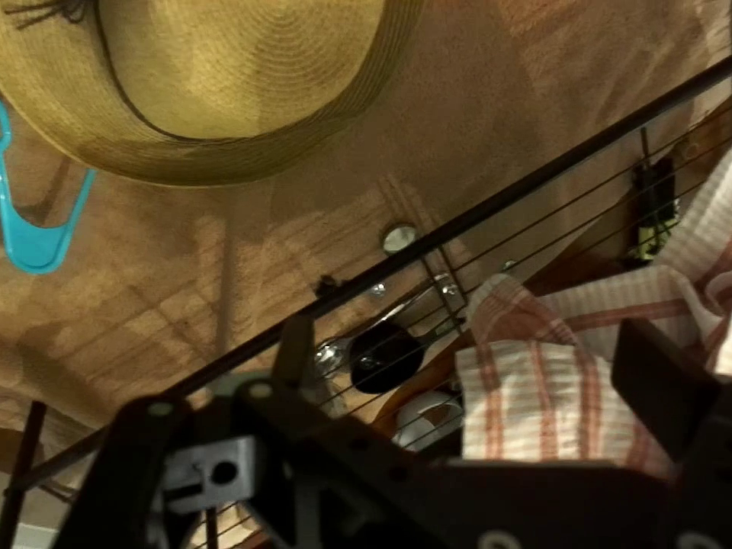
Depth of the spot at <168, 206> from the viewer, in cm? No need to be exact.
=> Approximately 51 centimeters.
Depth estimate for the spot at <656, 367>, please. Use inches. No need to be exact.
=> Close to 5 inches.
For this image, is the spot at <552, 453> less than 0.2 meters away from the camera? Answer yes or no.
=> No
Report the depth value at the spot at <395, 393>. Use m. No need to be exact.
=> It's roughly 0.75 meters from the lens.
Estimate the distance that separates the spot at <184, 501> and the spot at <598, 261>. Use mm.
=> Roughly 682 millimeters in a straight line.
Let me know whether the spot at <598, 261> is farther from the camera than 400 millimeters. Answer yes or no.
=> Yes
